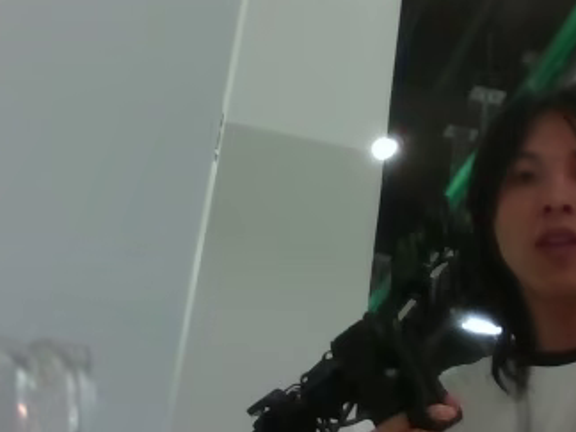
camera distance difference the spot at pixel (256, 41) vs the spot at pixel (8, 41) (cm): 115.8
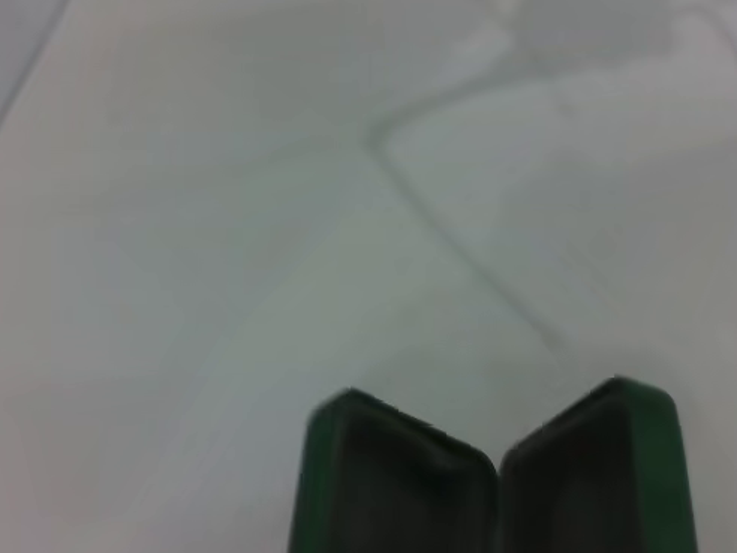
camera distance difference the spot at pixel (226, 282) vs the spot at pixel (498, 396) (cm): 7.3
